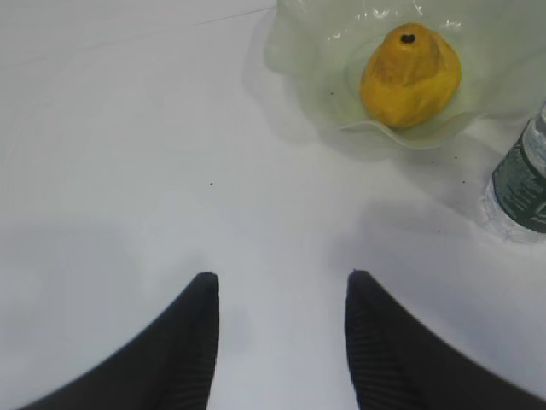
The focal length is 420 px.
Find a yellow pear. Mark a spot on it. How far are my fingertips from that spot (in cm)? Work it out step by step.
Where the fingertips would meet: at (281, 301), depth ≈ 12.0 cm
Yellow pear: at (412, 73), depth ≈ 28.9 cm
Ahead = object depth - fingertip depth = 28.9 - 12.0 = 16.9 cm
Right of the fingertips ≈ 9.3 cm
Down from the fingertips ≈ -11.3 cm
Straight-line distance = √(ahead² + right² + down²) = √(16.9² + 9.3² + (-11.3)²) = 22.4 cm
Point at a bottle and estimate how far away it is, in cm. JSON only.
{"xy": [514, 198], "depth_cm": 25.8}
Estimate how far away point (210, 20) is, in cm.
44.1
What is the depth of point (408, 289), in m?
0.288
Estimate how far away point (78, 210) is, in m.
0.357
